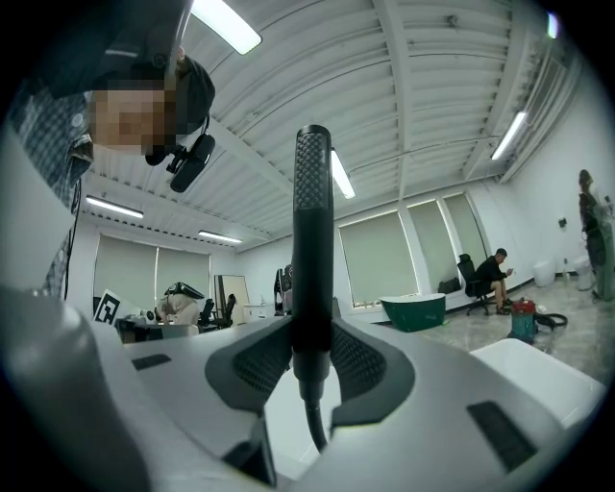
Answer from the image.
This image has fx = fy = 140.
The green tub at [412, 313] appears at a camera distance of 2.21m.
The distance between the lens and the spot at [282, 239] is 4.81m.
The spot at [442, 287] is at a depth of 2.49m.
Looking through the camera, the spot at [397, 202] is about 3.34m away.
